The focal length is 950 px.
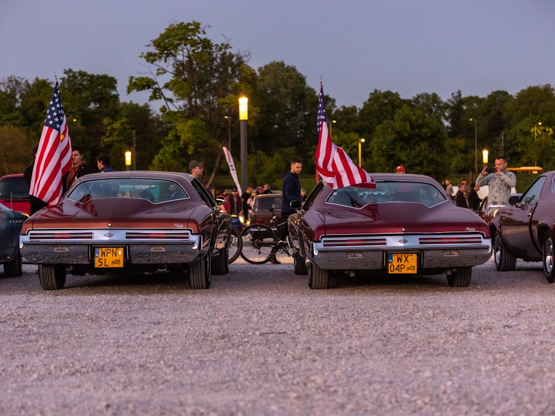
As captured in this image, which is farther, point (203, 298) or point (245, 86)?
point (245, 86)

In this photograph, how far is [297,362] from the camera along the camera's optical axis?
19.7 feet

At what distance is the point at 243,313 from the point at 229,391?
3.20 m

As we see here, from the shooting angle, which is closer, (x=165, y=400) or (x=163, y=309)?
(x=165, y=400)

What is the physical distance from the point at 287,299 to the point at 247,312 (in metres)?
1.40

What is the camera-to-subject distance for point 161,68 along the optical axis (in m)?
52.7

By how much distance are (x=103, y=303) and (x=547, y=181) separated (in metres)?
6.04

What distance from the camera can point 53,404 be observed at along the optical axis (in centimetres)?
485

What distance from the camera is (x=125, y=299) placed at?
32.0 feet

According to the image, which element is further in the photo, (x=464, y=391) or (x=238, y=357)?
(x=238, y=357)

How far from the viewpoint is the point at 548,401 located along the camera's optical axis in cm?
477

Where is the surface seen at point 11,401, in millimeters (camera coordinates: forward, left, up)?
(4949, 1388, -1013)

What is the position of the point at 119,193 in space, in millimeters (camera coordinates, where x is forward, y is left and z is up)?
(11489, 1912, 174)

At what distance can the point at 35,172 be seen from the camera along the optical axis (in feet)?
45.0

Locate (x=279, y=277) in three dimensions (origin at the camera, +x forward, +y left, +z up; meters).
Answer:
(13.27, -0.03, -0.98)

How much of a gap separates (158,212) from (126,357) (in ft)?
15.3

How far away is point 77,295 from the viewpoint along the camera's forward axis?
34.0 ft

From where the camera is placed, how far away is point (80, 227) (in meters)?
10.4

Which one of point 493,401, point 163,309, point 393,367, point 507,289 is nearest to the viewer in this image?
point 493,401

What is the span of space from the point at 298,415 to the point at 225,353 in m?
1.88

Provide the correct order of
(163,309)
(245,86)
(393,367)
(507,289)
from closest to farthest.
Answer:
(393,367) < (163,309) < (507,289) < (245,86)

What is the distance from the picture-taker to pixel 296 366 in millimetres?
5848

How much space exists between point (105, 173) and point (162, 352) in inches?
237
